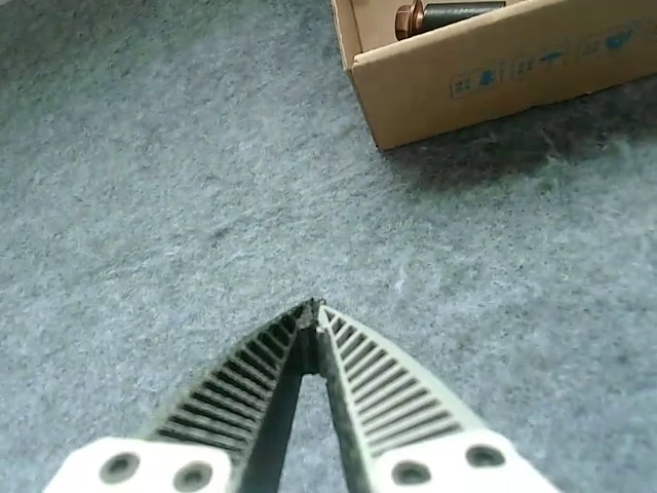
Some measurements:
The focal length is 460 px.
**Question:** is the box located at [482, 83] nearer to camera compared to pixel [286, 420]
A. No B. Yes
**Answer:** A. No

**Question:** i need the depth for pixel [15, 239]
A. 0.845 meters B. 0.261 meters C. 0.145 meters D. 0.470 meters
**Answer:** B. 0.261 meters

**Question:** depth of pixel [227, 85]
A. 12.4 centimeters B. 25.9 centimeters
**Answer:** B. 25.9 centimeters

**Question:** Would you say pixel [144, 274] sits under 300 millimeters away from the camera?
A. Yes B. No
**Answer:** A. Yes

